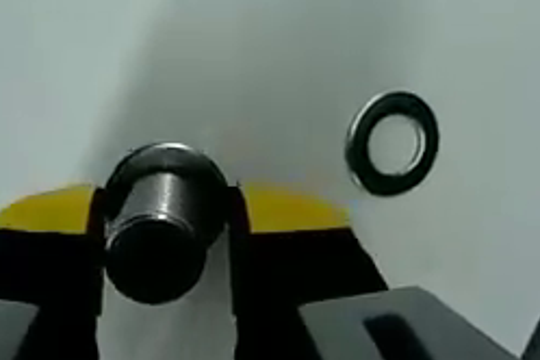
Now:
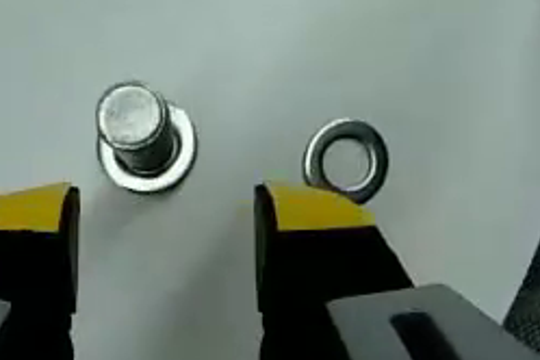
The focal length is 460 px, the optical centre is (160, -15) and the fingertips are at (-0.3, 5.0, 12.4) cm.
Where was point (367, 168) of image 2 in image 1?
[417, 145]
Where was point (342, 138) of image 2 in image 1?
[386, 114]
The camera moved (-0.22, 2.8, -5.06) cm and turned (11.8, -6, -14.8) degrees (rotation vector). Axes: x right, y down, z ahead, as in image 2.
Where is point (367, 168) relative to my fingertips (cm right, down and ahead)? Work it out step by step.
In image 1: (417, 145)
Lens distortion: large, but it mostly cancels out here
Without the rotation = (417, 145) rotated by (-11.8, 6, 14.8) degrees = (447, 359)
Shift in y = 359 - 168 = 191 px
Pixels from centre = 359 - (-15) = 374 px
Depth = (focal length * move down - pixels from centre * move ahead) / shift = (460 * 2.8 - 374 * (-5.06)) / 191 = (1288 - (-1892.44)) / 191 = 3180.44 / 191 = 16.7 cm
Right of the camera ~ 8.7 cm
Down from the camera ~ 7.6 cm
From the fingertips = (right, down, depth) - fingertips = (8.7, 7.6, 16.7) - (-0.3, 5.0, 12.4) = (9.0, 2.6, 4.3) cm
Would closing now pinch that exact spot? no
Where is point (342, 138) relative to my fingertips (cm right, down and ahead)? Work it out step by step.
In image 1: (386, 114)
Lens distortion: large, but it mostly cancels out here
Without the rotation = (386, 114) rotated by (-11.8, 6, 14.8) degrees = (415, 307)
Shift in y = 307 - 138 = 169 px
Pixels from centre = 307 - (-15) = 322 px
Depth = (focal length * move down - pixels from centre * move ahead) / shift = (460 * 2.8 - 322 * (-5.06)) / 169 = (1288 - (-1629.32)) / 169 = 2917.32 / 169 = 17.3 cm
Right of the camera ~ 7.5 cm
Down from the camera ~ 6.3 cm
From the fingertips = (right, down, depth) - fingertips = (7.5, 6.3, 17.3) - (-0.3, 5.0, 12.4) = (7.8, 1.3, 4.9) cm
Would closing now pinch that exact spot? no
